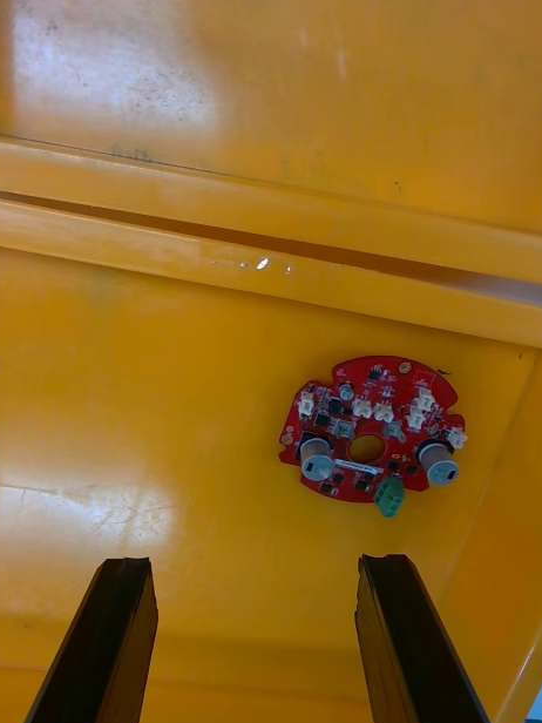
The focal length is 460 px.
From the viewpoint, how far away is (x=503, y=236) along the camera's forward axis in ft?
0.683

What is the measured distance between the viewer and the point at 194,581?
275mm

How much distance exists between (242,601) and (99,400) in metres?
0.152

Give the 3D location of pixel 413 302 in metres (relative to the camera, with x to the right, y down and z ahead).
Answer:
(0.050, -0.021, 0.162)

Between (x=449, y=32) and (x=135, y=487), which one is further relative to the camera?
(x=135, y=487)

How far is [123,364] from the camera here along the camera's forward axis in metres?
0.229

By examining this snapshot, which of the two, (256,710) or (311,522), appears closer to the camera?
(311,522)

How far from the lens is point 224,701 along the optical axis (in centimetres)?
29.8

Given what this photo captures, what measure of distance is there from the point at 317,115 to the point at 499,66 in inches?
3.19

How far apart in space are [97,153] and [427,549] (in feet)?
0.909

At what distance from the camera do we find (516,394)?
249 mm

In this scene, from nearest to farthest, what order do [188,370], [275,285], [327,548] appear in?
[275,285]
[188,370]
[327,548]

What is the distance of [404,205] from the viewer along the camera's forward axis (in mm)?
214

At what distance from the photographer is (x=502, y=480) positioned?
0.845 feet

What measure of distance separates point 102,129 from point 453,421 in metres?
0.216

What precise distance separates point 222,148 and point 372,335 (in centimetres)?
11.3

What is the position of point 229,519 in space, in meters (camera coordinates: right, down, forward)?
(-0.024, 0.089, 0.262)

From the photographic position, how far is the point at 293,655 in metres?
0.300

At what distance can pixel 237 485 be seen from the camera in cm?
25.6

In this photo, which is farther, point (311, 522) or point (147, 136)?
point (311, 522)

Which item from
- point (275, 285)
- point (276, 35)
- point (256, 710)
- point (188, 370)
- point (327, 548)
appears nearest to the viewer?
point (275, 285)

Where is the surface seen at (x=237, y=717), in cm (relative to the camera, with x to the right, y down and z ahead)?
(-2.1, 22.5, 29.1)

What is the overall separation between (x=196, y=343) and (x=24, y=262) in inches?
3.49
